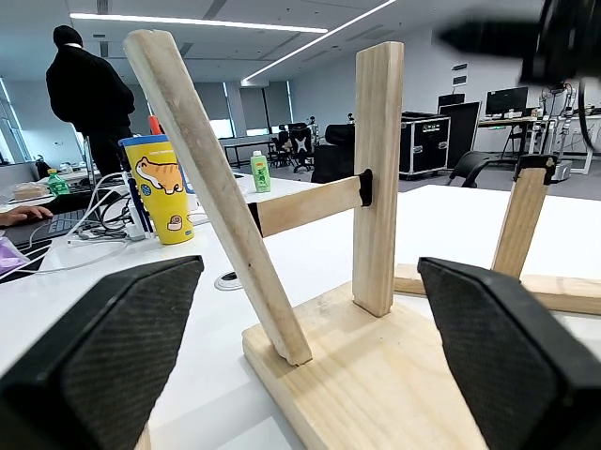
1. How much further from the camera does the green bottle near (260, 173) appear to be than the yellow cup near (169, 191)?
439 mm
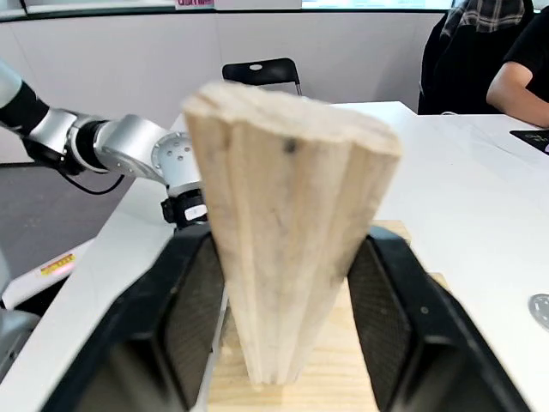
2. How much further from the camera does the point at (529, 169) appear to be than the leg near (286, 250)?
441 mm
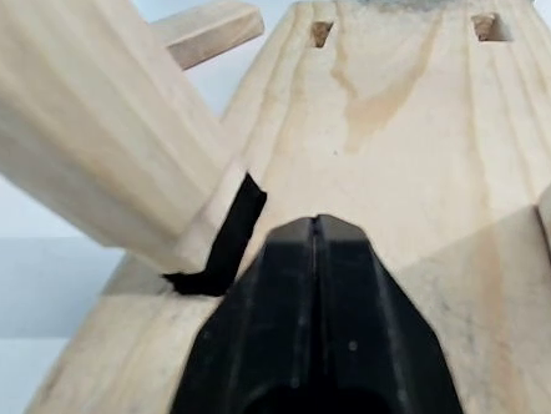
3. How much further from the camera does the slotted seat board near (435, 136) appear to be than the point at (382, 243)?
28 mm
